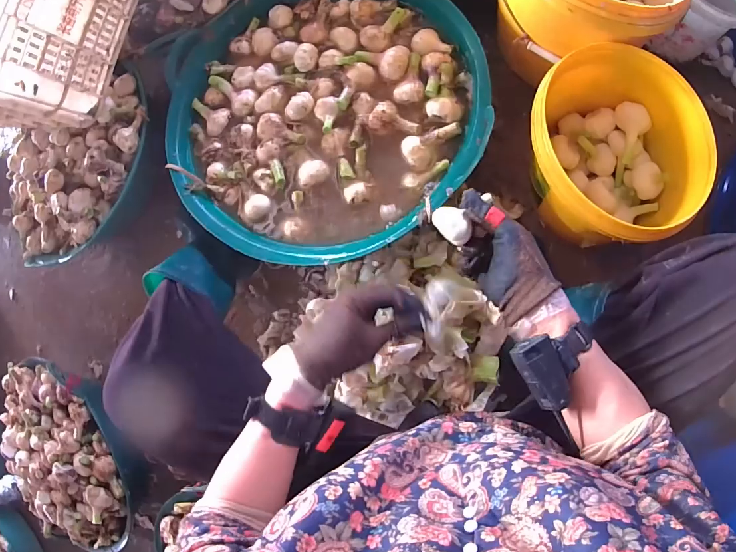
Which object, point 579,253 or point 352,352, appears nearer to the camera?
point 352,352

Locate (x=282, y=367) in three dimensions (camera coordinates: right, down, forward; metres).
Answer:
(-0.078, 0.084, 0.366)

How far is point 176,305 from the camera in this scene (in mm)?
509

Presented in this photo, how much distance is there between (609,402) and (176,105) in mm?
783

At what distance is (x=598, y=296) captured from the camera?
1.471 ft

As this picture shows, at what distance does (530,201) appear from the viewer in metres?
0.675

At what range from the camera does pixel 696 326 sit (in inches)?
11.98

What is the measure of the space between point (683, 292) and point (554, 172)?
0.682 ft

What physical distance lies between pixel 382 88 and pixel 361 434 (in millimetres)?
519

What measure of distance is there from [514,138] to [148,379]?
2.304 ft

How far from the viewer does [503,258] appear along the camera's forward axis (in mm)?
371

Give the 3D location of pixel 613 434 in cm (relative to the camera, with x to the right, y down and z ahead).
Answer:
(22.2, 14.4, 30.2)

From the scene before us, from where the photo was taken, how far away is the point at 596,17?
372 mm

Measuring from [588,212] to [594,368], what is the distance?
0.200 metres

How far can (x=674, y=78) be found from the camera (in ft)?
1.328

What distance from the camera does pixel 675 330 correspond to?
0.321 meters

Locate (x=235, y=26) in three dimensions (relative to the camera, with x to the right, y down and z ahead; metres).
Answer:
(-0.245, -0.465, 0.635)

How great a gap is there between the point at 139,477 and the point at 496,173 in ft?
3.634

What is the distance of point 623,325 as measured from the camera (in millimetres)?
363
